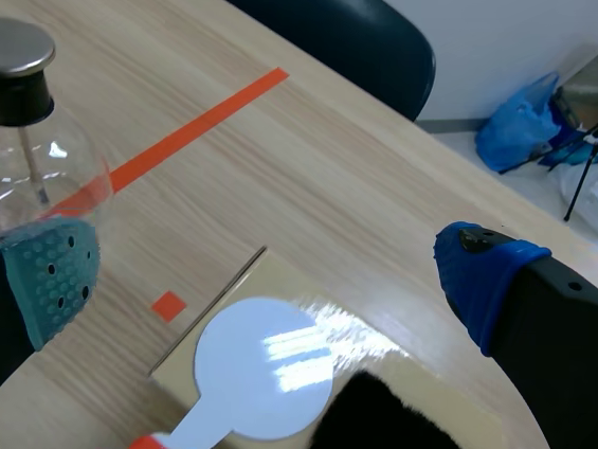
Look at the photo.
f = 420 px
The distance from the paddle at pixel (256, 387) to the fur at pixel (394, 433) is 7 cm.
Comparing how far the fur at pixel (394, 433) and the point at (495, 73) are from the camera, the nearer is the fur at pixel (394, 433).
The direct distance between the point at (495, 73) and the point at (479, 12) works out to 32 cm.
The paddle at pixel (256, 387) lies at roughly 20 cm from the camera.
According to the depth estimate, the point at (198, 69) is 48 cm from the camera.
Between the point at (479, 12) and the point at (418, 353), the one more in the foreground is the point at (418, 353).
